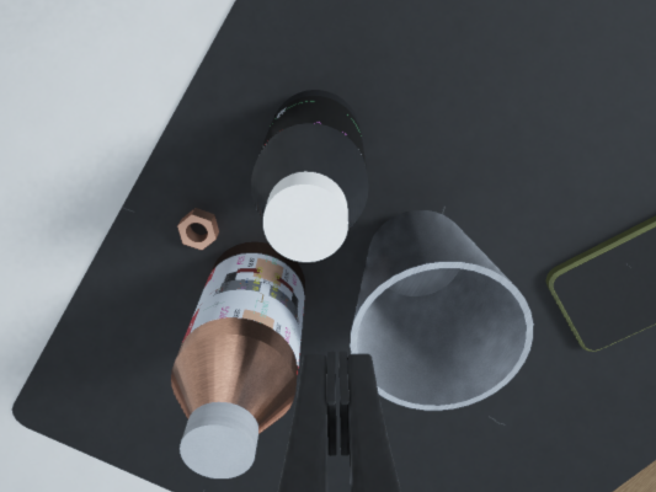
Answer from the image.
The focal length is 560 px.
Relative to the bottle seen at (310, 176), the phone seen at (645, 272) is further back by 12.7 cm.
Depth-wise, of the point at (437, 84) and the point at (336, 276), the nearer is the point at (437, 84).
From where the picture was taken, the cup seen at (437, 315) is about 32.3 cm away.
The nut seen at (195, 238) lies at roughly 32.3 cm from the camera.
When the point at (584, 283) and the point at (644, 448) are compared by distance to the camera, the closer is the point at (584, 283).
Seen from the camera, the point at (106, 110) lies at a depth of 29.8 cm.
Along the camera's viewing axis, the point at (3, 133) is 30.4 cm out.
